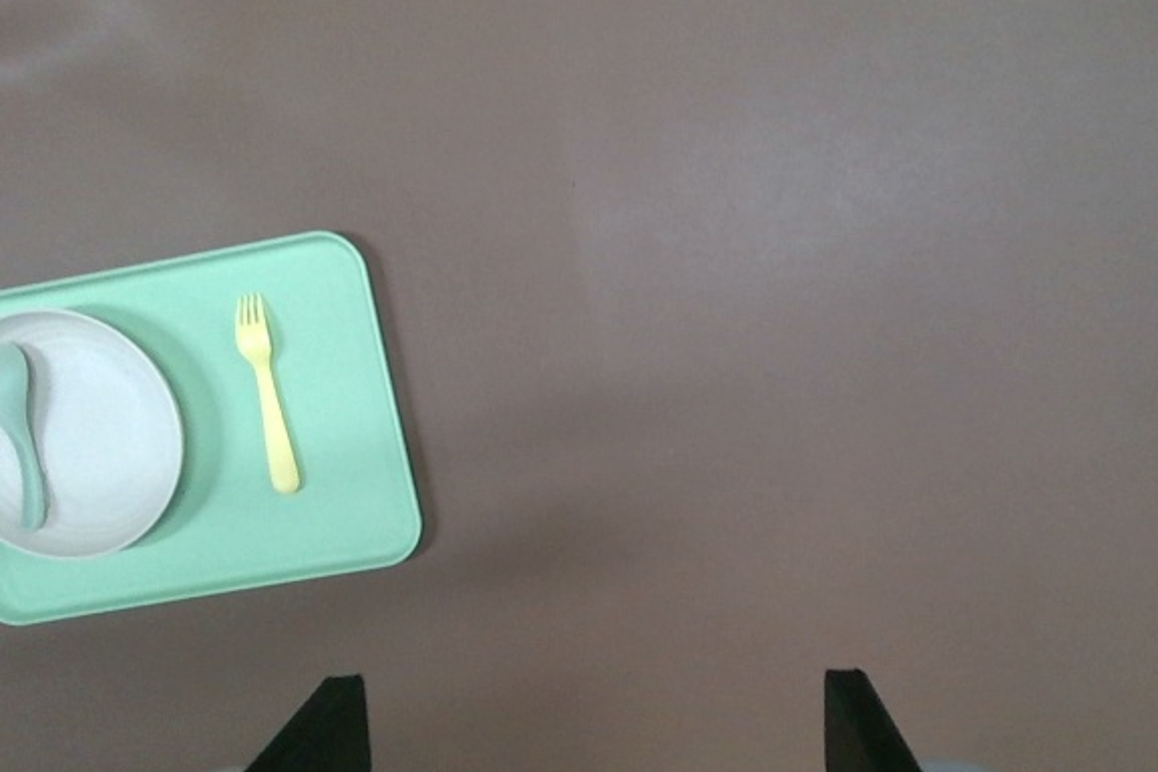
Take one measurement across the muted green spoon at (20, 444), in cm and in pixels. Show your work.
Actual size ≈ 14.9 cm
Edges: (7, 342), (32, 529)
Size in the image = √((32 - 7)² + (529 - 342)²) = 189 px
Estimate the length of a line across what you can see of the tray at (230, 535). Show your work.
Actual size ≈ 26.8 cm
Edges: (160, 261), (215, 592)
Size in the image = √((215 - 160)² + (592 - 261)²) = 336 px
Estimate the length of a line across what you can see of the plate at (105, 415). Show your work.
Actual size ≈ 18.8 cm
Edges: (91, 318), (91, 555)
Size in the image = 555 - 318 = 237 px
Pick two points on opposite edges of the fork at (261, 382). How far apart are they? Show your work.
Actual size ≈ 15.7 cm
Edges: (244, 295), (284, 492)
Size in the image = √((284 - 244)² + (492 - 295)²) = 201 px
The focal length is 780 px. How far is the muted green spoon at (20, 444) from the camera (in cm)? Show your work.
Depth = focal length · actual size / size in the image = 780 · 14.9 / 189 = 61.5 cm
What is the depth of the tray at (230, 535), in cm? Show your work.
Depth = focal length · actual size / size in the image = 780 · 26.8 / 336 = 62.2 cm
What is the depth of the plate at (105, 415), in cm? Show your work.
Depth = focal length · actual size / size in the image = 780 · 18.8 / 237 = 61.9 cm
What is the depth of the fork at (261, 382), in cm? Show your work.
Depth = focal length · actual size / size in the image = 780 · 15.7 / 201 = 60.9 cm
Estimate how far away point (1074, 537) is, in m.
0.61
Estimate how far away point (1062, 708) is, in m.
0.62
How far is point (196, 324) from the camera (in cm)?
60.4
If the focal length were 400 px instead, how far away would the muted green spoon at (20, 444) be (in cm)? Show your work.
Depth = focal length · actual size / size in the image = 400 · 14.9 / 189 = 31.5 cm
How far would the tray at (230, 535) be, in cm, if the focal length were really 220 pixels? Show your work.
Depth = focal length · actual size / size in the image = 220 · 26.8 / 336 = 17.5 cm
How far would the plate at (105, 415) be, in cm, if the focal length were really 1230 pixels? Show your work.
Depth = focal length · actual size / size in the image = 1230 · 18.8 / 237 = 97.6 cm
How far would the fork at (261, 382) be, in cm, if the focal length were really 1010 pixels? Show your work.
Depth = focal length · actual size / size in the image = 1010 · 15.7 / 201 = 78.9 cm
